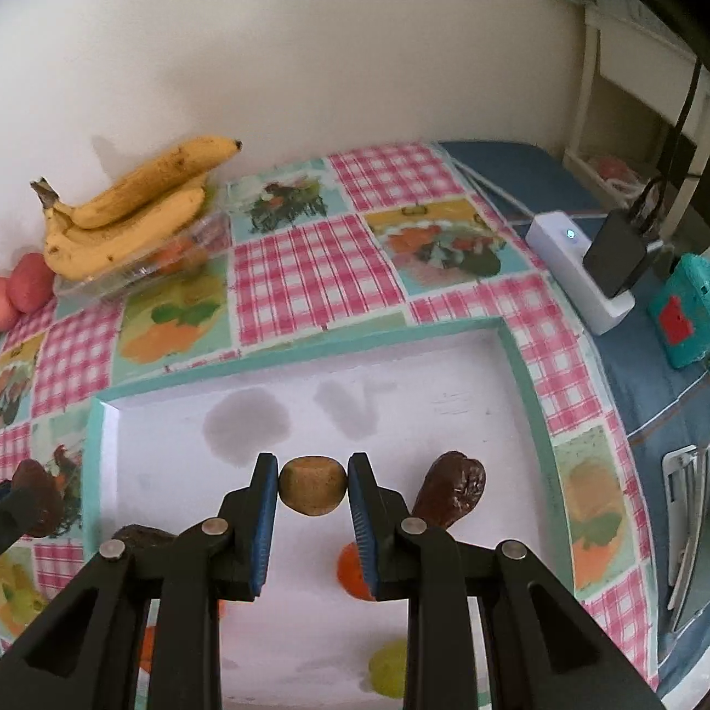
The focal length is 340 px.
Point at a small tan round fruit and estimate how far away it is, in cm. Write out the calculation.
Position in the image: (311, 481)
Opposite edges: (312, 456), (312, 516)
Apparent size = 516 − 456 = 60 px
Actual size ≈ 2.2 cm
Distance from the camera = focal length × actual size / apparent size = 340 × 2.2 / 60 = 12.5 cm
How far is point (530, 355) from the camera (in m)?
0.199
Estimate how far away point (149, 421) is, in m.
0.226
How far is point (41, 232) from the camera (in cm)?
32.8
